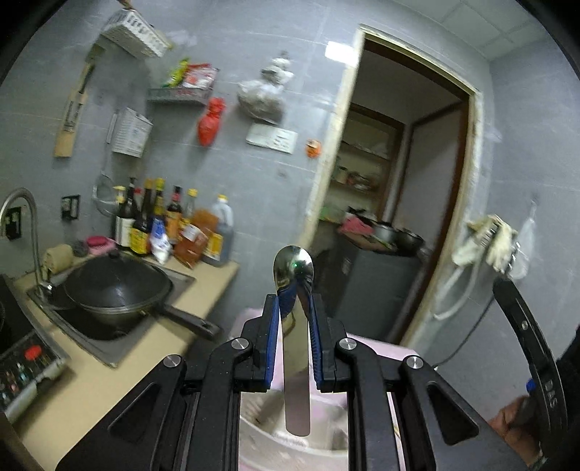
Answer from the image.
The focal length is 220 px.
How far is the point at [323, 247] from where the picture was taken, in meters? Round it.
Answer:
2.19 meters
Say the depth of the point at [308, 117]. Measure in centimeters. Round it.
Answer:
75 centimeters
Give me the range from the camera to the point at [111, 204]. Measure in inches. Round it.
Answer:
24 inches
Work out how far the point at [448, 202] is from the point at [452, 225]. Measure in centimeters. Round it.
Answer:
14 centimeters
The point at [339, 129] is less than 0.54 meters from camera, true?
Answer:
nope
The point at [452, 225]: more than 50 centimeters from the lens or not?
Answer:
yep
